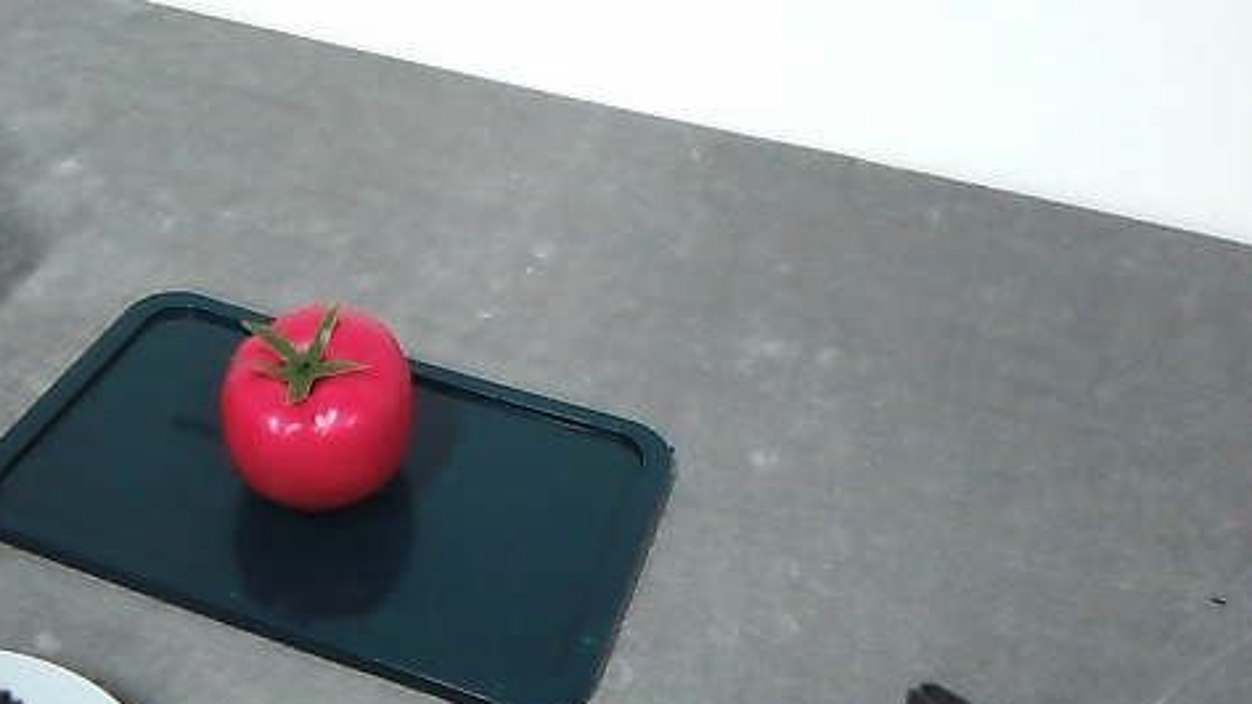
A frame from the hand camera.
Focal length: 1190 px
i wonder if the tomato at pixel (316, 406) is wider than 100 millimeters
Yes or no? no
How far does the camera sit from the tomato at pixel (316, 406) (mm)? 455 millimeters
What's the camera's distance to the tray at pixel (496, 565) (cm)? 47.8 centimeters
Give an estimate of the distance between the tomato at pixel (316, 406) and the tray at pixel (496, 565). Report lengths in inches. 3.8 inches
